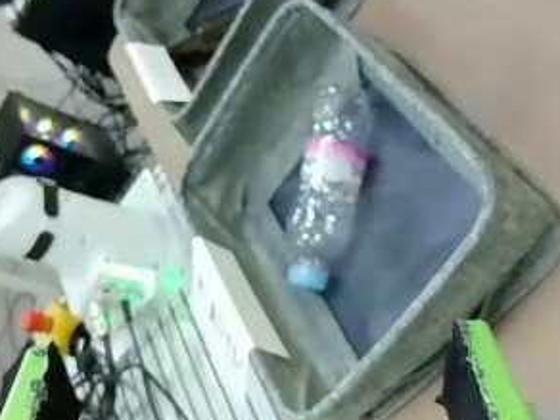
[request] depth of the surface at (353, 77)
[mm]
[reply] 658 millimetres
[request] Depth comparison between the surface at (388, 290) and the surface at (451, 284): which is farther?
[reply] the surface at (388, 290)
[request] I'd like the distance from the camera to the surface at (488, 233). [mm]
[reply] 439 millimetres
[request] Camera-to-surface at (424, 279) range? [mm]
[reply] 569 millimetres
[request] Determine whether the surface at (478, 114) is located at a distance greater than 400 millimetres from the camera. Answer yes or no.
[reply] yes
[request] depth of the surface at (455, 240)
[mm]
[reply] 555 millimetres
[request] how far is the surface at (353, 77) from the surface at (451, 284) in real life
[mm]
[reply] 272 millimetres
